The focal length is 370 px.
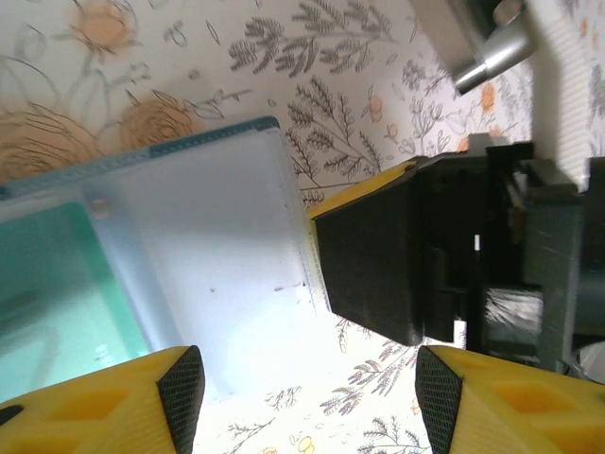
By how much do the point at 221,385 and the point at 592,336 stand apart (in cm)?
13.7

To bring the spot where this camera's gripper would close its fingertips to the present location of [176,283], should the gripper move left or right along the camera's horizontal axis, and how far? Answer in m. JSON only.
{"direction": "left", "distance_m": 0.050}

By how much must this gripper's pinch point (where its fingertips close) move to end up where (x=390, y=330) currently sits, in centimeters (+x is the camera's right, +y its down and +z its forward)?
(2.8, 0.2, 3.5)

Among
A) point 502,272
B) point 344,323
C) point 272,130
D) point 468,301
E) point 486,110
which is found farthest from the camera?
point 486,110

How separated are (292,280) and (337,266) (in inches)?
1.88

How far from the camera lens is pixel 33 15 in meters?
0.111

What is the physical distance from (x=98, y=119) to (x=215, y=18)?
6.1cm

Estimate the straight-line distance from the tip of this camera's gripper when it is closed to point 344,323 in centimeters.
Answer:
11.5

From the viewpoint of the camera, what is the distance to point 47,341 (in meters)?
0.110

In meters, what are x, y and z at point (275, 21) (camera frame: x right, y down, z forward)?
(-0.013, -0.091, 0.161)

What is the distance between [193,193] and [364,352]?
0.141 metres

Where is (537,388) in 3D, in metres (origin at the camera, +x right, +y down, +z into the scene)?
(0.044, 0.031, 0.069)

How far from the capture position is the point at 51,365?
0.363 ft

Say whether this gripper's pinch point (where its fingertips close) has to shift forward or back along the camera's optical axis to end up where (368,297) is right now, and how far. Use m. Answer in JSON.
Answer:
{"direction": "forward", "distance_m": 0.035}

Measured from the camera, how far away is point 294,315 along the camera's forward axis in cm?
17.8

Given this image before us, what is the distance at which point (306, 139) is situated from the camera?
17.8 centimetres

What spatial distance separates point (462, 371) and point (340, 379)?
146 mm

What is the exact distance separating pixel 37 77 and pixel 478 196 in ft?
0.458

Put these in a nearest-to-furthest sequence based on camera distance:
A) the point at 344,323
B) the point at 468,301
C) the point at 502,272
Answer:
the point at 502,272 < the point at 468,301 < the point at 344,323

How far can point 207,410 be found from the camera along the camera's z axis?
15.8 centimetres

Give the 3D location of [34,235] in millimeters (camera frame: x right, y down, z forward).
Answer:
(-79, 2, 106)

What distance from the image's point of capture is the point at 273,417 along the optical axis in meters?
0.181

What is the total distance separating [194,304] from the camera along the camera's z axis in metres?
0.141

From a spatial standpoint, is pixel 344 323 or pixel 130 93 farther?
pixel 344 323

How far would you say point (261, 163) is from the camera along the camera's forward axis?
6.04 inches

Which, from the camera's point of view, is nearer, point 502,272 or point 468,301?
point 502,272
